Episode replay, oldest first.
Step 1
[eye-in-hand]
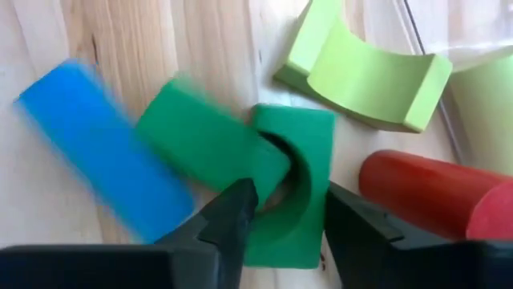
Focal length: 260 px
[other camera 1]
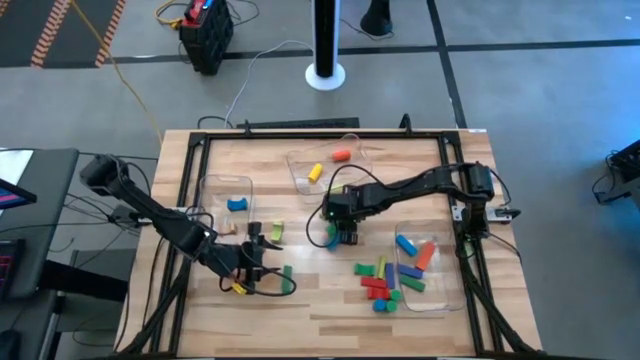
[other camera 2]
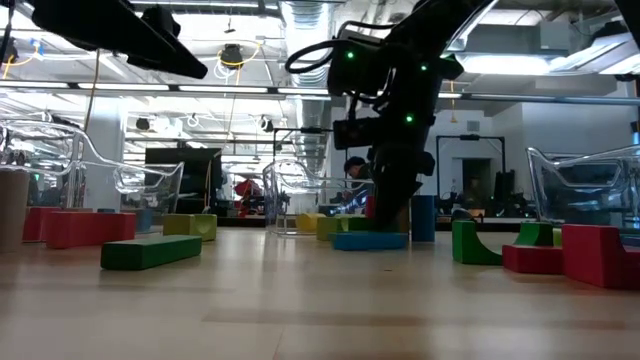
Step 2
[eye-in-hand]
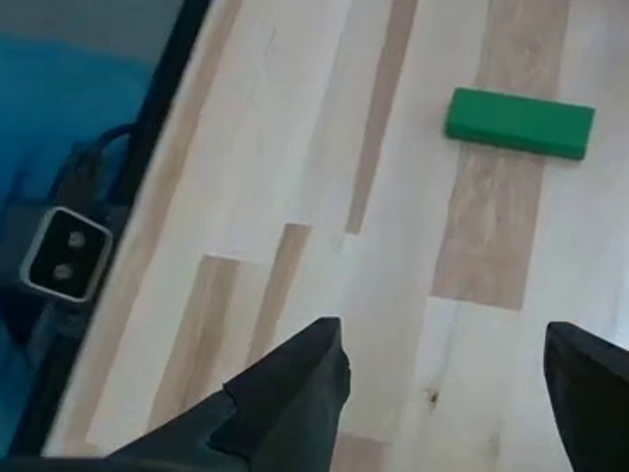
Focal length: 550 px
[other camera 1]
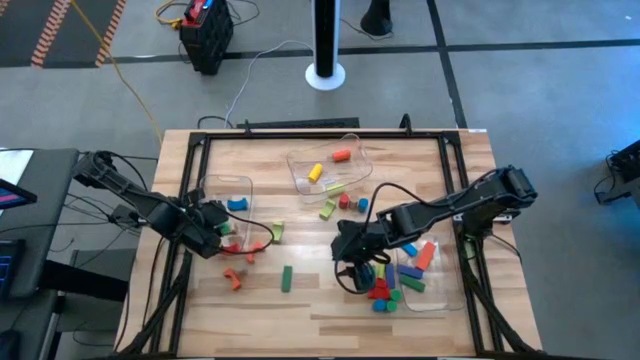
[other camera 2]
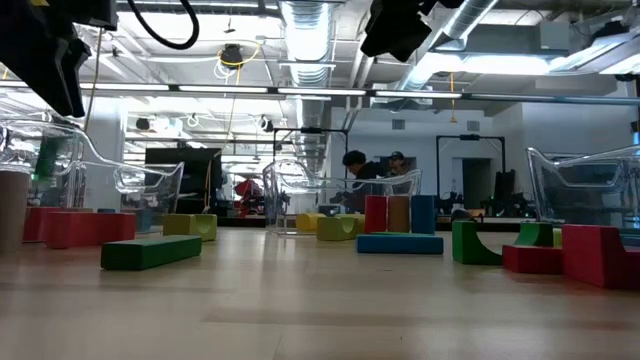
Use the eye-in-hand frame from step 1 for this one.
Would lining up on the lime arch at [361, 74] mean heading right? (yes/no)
yes
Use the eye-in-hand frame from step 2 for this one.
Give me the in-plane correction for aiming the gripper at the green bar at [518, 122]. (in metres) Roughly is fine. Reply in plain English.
You point straight at the green bar at [518, 122] after moving 0.05 m to the right and 0.02 m up.
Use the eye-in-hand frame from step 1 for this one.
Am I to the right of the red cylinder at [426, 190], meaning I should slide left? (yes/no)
no
